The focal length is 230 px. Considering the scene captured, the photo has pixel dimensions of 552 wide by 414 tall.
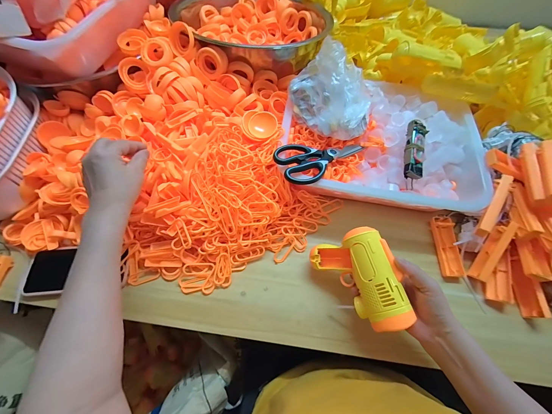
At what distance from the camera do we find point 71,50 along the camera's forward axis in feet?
1.419

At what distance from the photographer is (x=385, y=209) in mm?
483

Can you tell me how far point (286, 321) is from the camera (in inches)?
15.22

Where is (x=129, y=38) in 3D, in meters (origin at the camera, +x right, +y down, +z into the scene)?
(-0.311, -0.360, 0.500)

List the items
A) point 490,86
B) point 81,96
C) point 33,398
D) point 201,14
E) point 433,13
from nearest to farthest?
1. point 33,398
2. point 490,86
3. point 81,96
4. point 201,14
5. point 433,13

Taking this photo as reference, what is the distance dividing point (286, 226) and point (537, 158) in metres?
0.427

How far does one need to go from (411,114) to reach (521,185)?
0.731ft

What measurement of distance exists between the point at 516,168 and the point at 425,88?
224 millimetres

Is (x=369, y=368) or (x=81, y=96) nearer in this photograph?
(x=369, y=368)

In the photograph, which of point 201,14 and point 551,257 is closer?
point 551,257

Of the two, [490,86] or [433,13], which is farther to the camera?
[433,13]

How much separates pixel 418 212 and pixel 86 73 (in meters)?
0.726

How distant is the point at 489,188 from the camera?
1.285 feet

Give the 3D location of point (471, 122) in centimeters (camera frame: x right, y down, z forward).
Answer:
(38.0, -16.4, 45.8)

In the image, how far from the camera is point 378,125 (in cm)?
48.2

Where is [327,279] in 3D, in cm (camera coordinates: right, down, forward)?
(9.4, 13.1, 42.6)

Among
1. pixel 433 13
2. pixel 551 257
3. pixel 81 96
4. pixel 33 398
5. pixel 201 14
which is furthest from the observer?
pixel 433 13

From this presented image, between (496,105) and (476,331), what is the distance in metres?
0.457

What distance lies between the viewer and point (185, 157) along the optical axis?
1.384 ft

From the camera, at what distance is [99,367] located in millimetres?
235

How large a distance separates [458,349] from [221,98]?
55.3cm

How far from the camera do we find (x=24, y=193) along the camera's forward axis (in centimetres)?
43.8

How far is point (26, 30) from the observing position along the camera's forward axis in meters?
0.389
